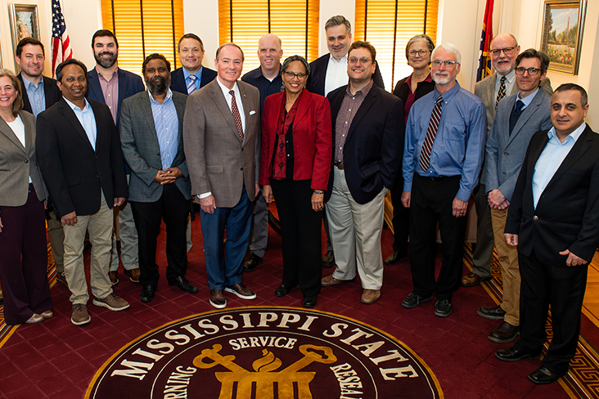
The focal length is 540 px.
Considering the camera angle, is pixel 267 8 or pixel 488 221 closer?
pixel 488 221

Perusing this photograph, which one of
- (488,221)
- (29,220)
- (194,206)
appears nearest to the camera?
(29,220)

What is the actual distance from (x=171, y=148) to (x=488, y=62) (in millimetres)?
4827

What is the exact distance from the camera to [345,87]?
4.57 metres

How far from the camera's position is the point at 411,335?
13.7 feet

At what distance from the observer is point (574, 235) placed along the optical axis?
3.41 meters

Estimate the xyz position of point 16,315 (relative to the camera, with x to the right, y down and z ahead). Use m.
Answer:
(-2.25, 0.92, 4.18)

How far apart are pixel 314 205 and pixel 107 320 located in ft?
6.32

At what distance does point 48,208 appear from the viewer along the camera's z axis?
457 cm

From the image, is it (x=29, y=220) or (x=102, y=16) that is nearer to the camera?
(x=29, y=220)

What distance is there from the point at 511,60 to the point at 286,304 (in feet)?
8.96

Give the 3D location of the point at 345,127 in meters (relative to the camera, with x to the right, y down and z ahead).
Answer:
(0.37, -0.58, 4.44)

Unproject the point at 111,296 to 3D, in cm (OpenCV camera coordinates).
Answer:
(-161, 83, 453)

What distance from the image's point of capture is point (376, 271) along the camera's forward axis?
477cm

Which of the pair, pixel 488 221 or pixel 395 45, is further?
pixel 395 45

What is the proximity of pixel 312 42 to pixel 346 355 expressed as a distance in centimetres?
535

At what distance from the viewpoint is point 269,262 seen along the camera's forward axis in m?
5.57

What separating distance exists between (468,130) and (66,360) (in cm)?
339

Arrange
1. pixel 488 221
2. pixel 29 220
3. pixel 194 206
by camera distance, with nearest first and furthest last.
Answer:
pixel 29 220, pixel 488 221, pixel 194 206

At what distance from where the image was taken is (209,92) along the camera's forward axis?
4267mm

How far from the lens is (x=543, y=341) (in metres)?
3.84

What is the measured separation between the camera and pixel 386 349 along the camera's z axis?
3.97 meters

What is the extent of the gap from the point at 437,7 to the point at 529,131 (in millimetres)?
4712
